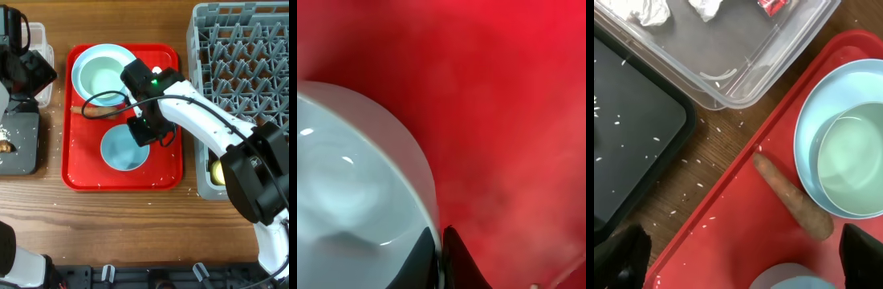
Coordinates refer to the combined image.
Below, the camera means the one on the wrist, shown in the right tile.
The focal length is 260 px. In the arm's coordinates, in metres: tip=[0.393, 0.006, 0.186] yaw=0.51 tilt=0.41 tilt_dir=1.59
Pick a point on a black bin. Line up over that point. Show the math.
Black bin: at (640, 137)
Spot straight below the gripper: (708, 158)
Error right in the picture ≈ -0.070 m
Error up in the picture ≈ 0.024 m
Picture right, in the arm's axes = (cos(yaw), sin(yaw)) = (cos(0.51), sin(0.51)) = (0.873, 0.488)
Picture up, in the arm's axes = (-sin(yaw), cos(yaw)) = (-0.488, 0.873)
Move = error right × picture right + error up × picture up = -0.070 × (0.873, 0.488) + 0.024 × (-0.488, 0.873) = (-0.073, -0.013) m
Target = tip + move = (0.393, 0.006) + (-0.073, -0.013) = (0.320, -0.007) m
Distance to move = √((-0.073)² + (-0.013)²) = 0.074 m
Lined up to begin with (within 0.02 m)? 0.074 ≥ 0.02, so no
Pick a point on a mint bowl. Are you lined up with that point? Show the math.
Mint bowl: at (866, 156)
Spot straight below the gripper: (708, 158)
Error right in the picture ≈ 0.192 m
Error up in the picture ≈ -0.001 m
Picture right, in the arm's axes = (cos(yaw), sin(yaw)) = (cos(0.51), sin(0.51)) = (0.873, 0.488)
Picture up, in the arm's axes = (-sin(yaw), cos(yaw)) = (-0.488, 0.873)
Move = error right × picture right + error up × picture up = 0.192 × (0.873, 0.488) + (-0.001) × (-0.488, 0.873) = (0.168, 0.093) m
Target = tip + move = (0.393, 0.006) + (0.168, 0.093) = (0.561, 0.099) m
Distance to move = √(0.168² + 0.093²) = 0.192 m
Lined up (within 0.02 m)? 0.192 ≥ 0.02, so no
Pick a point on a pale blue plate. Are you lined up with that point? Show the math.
Pale blue plate: at (810, 132)
Spot straight below the gripper: (708, 158)
Error right in the picture ≈ 0.116 m
Error up in the picture ≈ 0.030 m
Picture right, in the arm's axes = (cos(yaw), sin(yaw)) = (cos(0.51), sin(0.51)) = (0.873, 0.488)
Picture up, in the arm's axes = (-sin(yaw), cos(yaw)) = (-0.488, 0.873)
Move = error right × picture right + error up × picture up = 0.116 × (0.873, 0.488) + 0.030 × (-0.488, 0.873) = (0.087, 0.083) m
Target = tip + move = (0.393, 0.006) + (0.087, 0.083) = (0.480, 0.089) m
Distance to move = √(0.087² + 0.083²) = 0.120 m
Lined up (within 0.02 m)? 0.120 ≥ 0.02, so no
